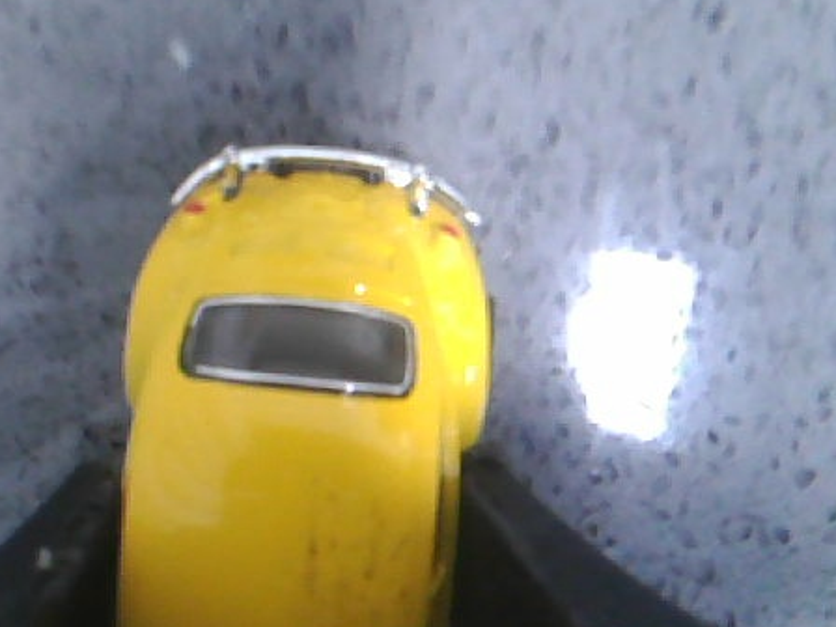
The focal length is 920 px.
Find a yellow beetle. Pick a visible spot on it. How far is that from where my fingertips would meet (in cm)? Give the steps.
Where the fingertips would meet: at (281, 575), depth ≈ 11.6 cm
Yellow beetle: at (310, 327), depth ≈ 9.1 cm
Forward = object depth - fingertip depth = 9.1 - 11.6 = -2.5 cm
Right of the fingertips ≈ 0.3 cm
Down from the fingertips ≈ -3.2 cm
Straight-line distance = sqrt(forward^2 + right^2 + down^2) = sqrt((-2.5)^2 + 0.3^2 + (-3.2)^2) = 4.1 cm
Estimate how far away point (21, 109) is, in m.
0.133
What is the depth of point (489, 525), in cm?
9.3
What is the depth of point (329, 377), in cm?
8.8
